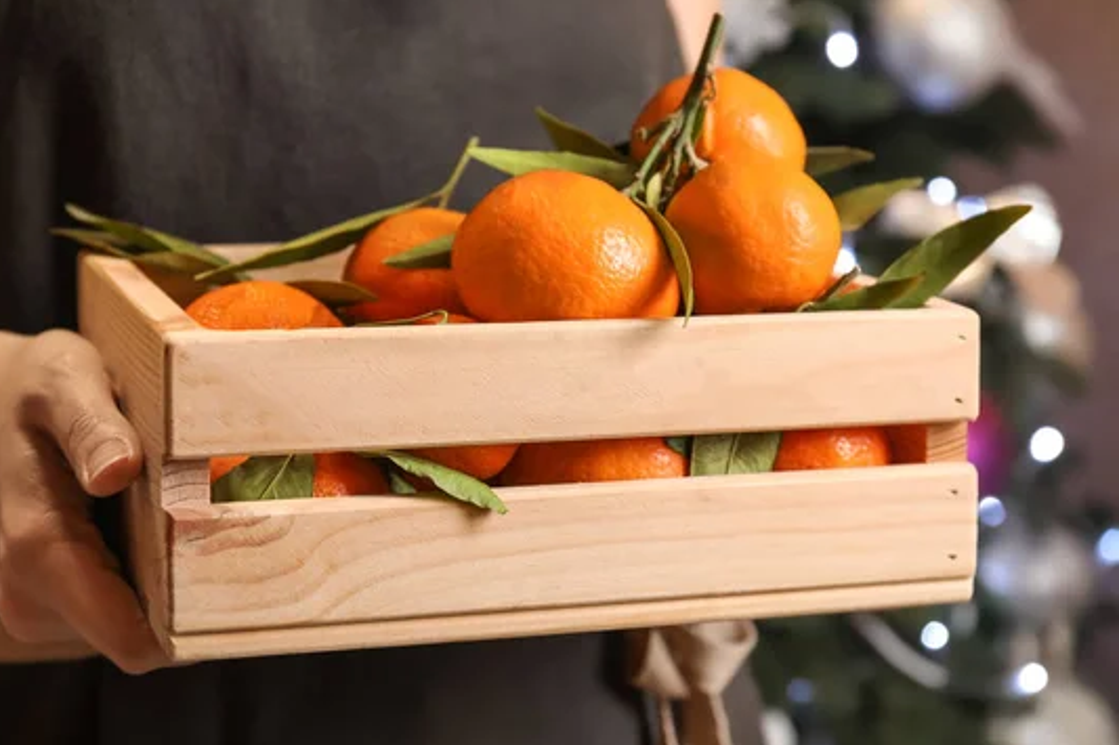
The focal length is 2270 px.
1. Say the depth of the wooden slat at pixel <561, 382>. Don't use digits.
sixty-nine centimetres
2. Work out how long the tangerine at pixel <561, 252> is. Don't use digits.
seven centimetres
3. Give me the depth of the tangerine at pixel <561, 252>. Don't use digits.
seventy centimetres
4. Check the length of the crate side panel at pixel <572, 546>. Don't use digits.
twenty-five centimetres
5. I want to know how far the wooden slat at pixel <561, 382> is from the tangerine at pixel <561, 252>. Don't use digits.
four centimetres
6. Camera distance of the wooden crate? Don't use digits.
seventy centimetres
